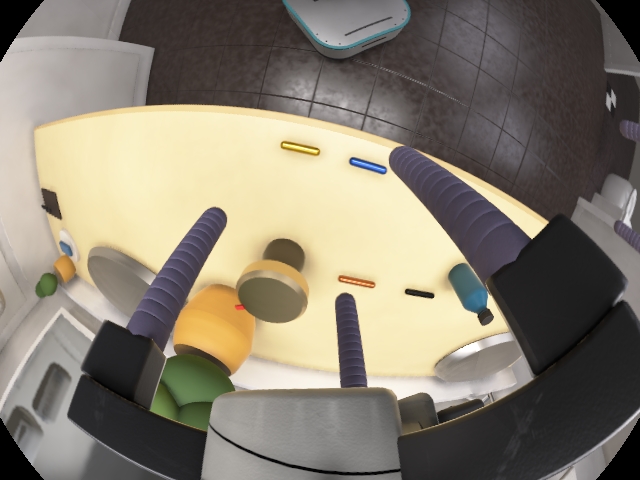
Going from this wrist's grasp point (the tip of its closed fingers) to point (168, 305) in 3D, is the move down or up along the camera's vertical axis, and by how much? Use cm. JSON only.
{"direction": "down", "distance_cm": 3.1}

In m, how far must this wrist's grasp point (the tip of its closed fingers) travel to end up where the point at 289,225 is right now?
0.301

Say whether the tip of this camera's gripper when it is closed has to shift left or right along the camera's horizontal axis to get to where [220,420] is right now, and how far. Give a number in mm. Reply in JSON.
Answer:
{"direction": "left", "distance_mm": 21}

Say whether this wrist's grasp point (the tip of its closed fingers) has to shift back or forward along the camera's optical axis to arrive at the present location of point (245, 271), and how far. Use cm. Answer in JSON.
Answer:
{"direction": "forward", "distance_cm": 20.1}

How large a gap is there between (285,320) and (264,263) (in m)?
0.115

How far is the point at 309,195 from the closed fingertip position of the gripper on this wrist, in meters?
0.271

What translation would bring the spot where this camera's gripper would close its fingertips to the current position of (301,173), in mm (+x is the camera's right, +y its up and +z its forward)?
(-33, 113, 240)

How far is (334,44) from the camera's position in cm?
67.9

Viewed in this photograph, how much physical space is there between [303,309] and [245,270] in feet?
0.383

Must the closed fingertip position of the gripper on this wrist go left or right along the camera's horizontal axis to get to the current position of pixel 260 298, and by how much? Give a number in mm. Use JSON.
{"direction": "left", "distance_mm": 99}

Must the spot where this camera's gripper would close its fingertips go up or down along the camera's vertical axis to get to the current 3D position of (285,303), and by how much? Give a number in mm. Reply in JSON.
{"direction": "down", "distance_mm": 111}

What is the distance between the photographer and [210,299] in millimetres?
460

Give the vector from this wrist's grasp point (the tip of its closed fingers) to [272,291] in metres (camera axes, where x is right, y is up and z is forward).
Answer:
(-0.075, -0.088, 0.198)

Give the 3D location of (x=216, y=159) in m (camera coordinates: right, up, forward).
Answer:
(-0.198, 0.154, 0.371)

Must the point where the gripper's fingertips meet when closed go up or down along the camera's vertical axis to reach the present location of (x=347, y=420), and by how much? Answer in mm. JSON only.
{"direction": "down", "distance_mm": 38}

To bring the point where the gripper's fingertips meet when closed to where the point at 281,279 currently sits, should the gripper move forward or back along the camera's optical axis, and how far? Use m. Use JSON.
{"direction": "forward", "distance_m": 0.186}

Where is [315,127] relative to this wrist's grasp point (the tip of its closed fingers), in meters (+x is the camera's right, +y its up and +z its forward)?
(-0.007, 0.183, 0.197)

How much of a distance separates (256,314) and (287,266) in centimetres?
11.4

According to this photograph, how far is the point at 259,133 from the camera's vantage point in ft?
1.135

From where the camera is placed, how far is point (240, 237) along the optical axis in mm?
456
